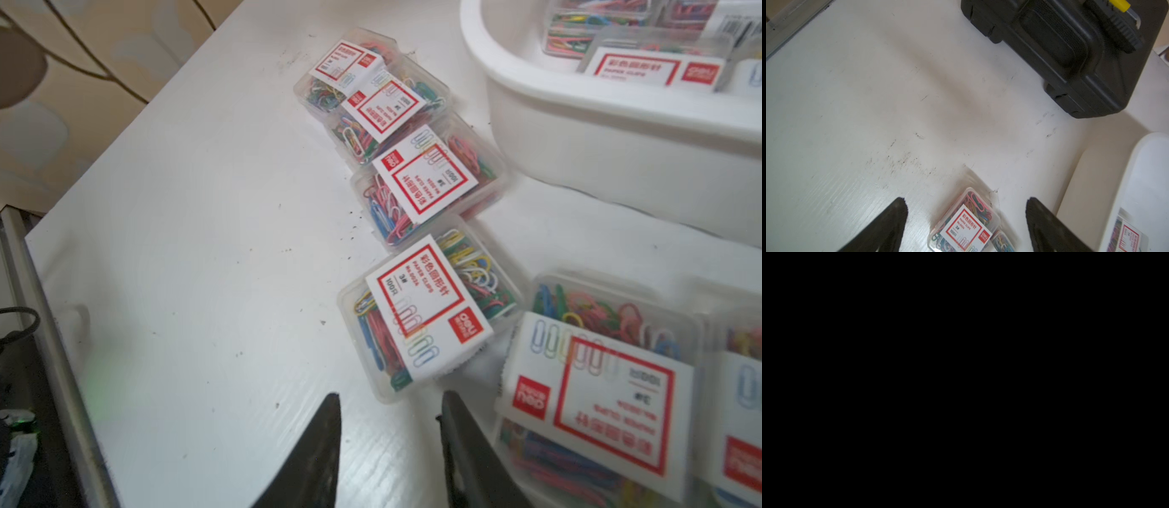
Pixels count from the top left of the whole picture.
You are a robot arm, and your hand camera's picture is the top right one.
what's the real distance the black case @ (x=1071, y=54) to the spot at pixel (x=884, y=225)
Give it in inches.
Approximately 9.5 inches.
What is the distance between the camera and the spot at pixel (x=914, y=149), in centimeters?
Roughly 16.8 centimeters.
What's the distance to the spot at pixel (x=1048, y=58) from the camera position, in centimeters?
I'd estimate 16.8 centimeters.
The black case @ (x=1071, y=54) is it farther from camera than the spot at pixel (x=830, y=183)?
Yes.
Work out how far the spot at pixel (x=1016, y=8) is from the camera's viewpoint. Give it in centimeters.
14.5 centimeters.
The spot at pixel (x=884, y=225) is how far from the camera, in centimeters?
Close to 7.1 centimeters.
